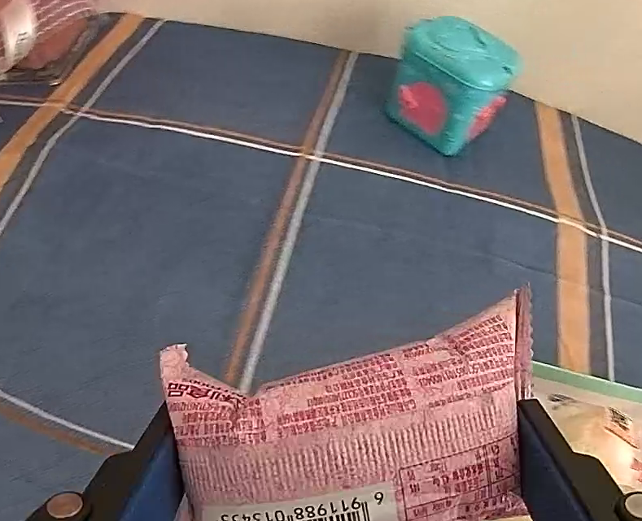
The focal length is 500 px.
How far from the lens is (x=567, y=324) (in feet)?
1.028

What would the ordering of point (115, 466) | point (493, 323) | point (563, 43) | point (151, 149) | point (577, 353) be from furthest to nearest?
point (563, 43) → point (151, 149) → point (577, 353) → point (493, 323) → point (115, 466)

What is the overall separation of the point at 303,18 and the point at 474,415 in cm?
44.0

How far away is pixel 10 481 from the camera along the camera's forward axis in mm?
210

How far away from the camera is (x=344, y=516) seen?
0.286 ft

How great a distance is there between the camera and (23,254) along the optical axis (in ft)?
0.937

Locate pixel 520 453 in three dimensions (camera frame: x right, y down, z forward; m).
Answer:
(0.041, 0.040, 0.093)

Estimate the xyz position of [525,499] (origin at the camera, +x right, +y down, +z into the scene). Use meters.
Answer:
(0.042, 0.050, 0.090)

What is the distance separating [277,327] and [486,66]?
24.0 cm

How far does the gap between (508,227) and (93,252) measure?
290 millimetres

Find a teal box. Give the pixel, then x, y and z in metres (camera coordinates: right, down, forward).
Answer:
[449, 84], at (0.093, -0.130, 0.340)

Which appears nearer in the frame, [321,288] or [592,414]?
[592,414]

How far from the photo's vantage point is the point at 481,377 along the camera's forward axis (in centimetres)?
9.7

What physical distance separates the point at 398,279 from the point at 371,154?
0.366 feet

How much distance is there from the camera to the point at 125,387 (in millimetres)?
253

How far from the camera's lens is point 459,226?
34.5 cm

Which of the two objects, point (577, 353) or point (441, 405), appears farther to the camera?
point (577, 353)

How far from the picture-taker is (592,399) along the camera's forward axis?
26.9 centimetres

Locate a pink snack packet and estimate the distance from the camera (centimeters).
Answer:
(351,449), 9.0 centimeters
